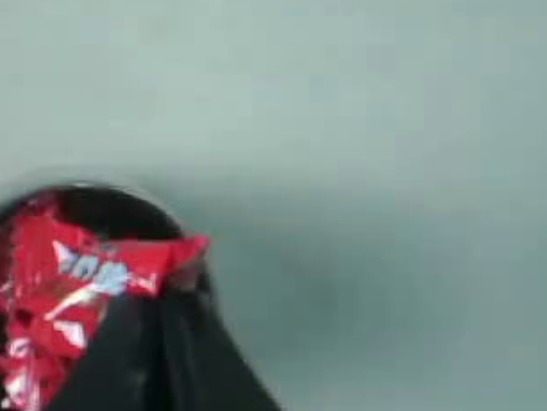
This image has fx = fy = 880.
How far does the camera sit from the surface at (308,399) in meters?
0.29 meters
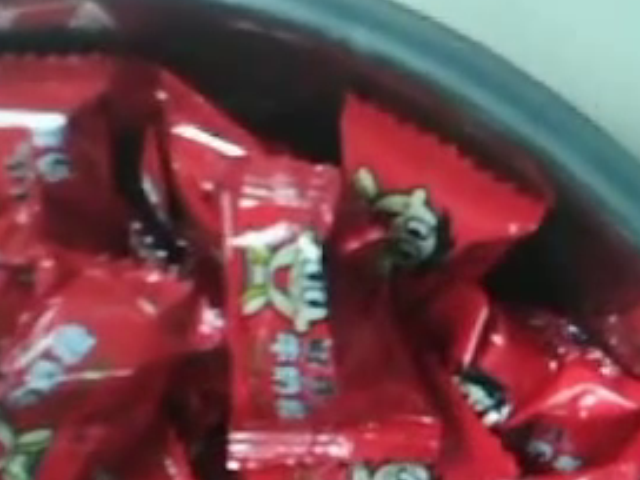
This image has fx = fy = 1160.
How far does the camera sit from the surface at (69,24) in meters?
0.16 meters
